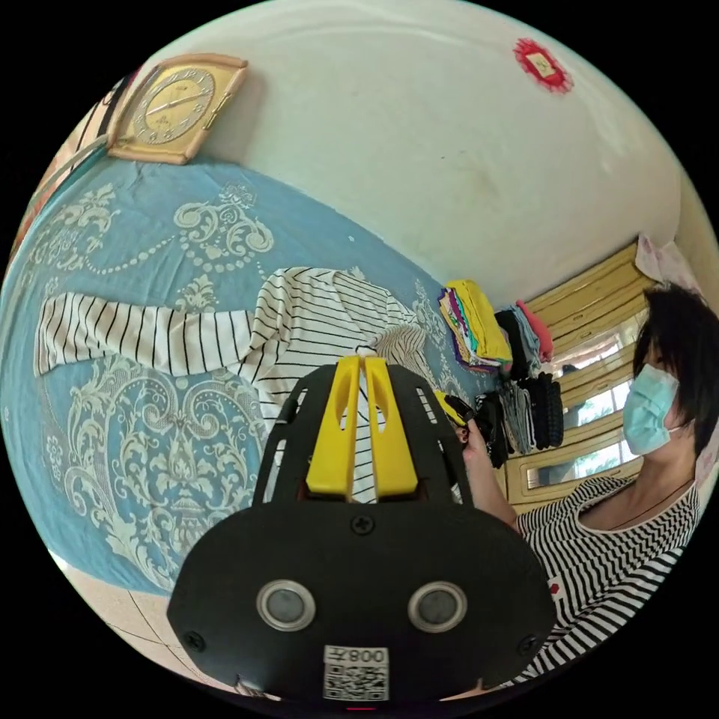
### What distance is there between the point at column 371, row 215 and the point at column 195, row 405 in cm? Number only.
129.4

### In this image, which is closer: the point at column 195, row 405 or the point at column 216, row 296?
point at column 195, row 405

### Guess how far the point at column 548, row 374 is from the lens. Measure in cm. Number only.
148.2

### Distance from camera to the point at column 482, row 350 minus distance to the point at column 367, row 289: what is it in cm? Number only.
25.8

### Which lies at a shorter distance from the camera: the point at column 211, row 374 or the point at column 371, row 215?
point at column 211, row 374

